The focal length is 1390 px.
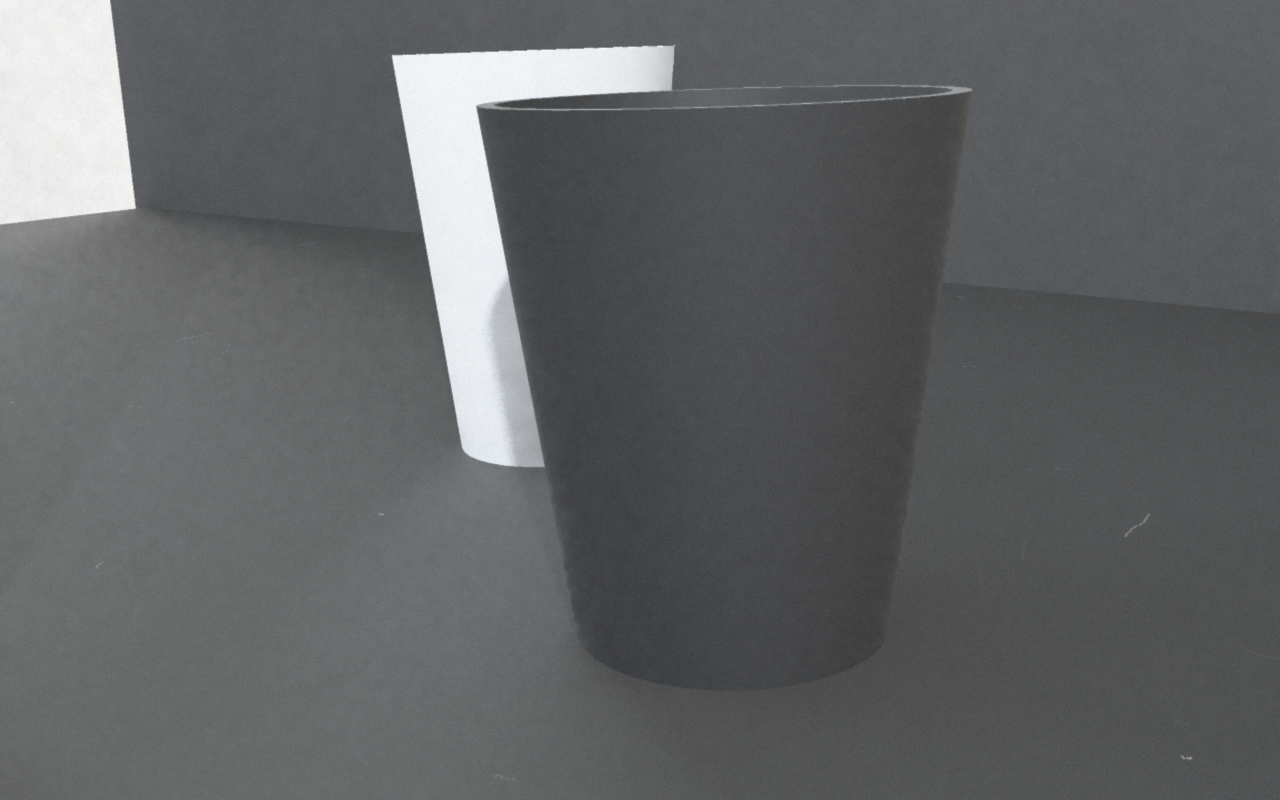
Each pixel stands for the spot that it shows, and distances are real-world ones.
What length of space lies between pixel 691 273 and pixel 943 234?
4.5 cm

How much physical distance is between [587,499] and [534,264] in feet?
0.128

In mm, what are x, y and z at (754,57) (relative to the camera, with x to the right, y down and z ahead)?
(52, -156, 634)

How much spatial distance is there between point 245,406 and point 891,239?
26.9cm

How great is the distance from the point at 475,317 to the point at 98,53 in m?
3.790

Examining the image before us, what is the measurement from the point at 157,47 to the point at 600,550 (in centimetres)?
84.4

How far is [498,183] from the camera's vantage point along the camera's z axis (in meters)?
0.220

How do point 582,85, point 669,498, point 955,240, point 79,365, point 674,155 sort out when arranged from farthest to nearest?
point 955,240
point 79,365
point 582,85
point 669,498
point 674,155

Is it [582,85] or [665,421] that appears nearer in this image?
[665,421]

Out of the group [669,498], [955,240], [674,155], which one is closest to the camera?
[674,155]

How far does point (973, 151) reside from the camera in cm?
57.2

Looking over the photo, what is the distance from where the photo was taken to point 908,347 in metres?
0.218

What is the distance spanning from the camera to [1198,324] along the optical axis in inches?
19.37

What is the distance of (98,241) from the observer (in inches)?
32.67

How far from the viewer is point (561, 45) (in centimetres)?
71.0

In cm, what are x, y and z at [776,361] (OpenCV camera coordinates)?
(2.0, -0.6, 20.6)

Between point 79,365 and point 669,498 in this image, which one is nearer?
point 669,498

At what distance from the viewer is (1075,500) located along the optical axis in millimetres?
313

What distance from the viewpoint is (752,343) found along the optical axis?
20.5cm

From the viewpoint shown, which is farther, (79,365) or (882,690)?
(79,365)

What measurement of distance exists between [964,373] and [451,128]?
18.8cm

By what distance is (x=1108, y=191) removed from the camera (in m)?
0.538

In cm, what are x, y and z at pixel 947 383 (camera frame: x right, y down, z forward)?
(9.3, -0.5, 42.1)
